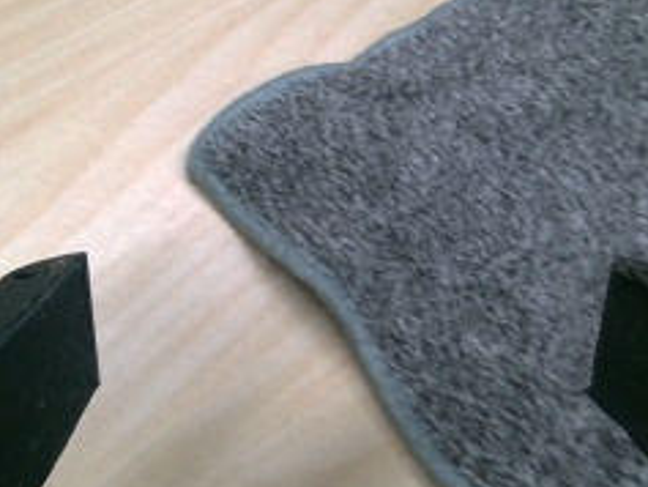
the towel at (586, 173) depth (from camera) (inches): 7.0
measured depth of the point at (515, 450) (inches): 5.4
depth to the point at (622, 143) (inches): 7.3
the point at (474, 244) depth from viewpoint (inches): 6.3
camera range to the point at (329, 450) (inches): 5.2
spatial distance the point at (359, 409) to the towel at (586, 173) (inches): 3.9
the point at (222, 15) camera distance (inches): 7.3
depth at the point at (324, 436) (inches): 5.2
